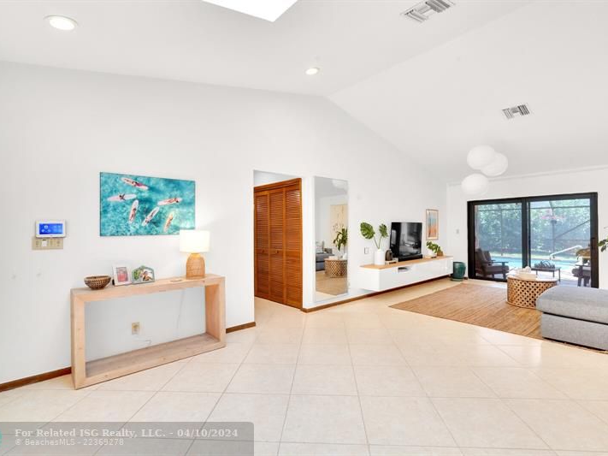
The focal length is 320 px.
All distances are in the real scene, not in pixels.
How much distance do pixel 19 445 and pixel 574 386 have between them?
405 cm

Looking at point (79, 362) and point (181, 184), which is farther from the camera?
point (181, 184)

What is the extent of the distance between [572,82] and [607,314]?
290 centimetres

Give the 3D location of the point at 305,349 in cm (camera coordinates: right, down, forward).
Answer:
(2, 134, 347)

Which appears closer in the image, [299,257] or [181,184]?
[181,184]

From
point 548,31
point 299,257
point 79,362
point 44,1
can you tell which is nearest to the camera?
point 44,1

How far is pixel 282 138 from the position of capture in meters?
4.59

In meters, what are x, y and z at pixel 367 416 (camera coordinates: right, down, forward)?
(0.45, 1.33, 2.22)

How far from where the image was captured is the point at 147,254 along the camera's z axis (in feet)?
11.0

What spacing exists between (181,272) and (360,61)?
10.3ft

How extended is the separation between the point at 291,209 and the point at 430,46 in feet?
9.41

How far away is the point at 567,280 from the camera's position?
6.49m

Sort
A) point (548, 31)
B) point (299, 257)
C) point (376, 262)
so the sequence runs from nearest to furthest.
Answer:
1. point (548, 31)
2. point (299, 257)
3. point (376, 262)

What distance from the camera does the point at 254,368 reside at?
3017 millimetres

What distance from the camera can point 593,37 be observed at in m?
3.36

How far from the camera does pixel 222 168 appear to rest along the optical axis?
3.95m

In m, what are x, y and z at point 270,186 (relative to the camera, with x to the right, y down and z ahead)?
(-0.58, -0.74, 5.55)

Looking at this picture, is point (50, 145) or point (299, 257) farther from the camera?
point (299, 257)

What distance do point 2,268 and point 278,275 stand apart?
11.6 ft

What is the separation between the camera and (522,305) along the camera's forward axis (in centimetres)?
509

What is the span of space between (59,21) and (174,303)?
2.65 meters

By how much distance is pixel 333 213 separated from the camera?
526 centimetres

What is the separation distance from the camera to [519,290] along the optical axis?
5.12 meters
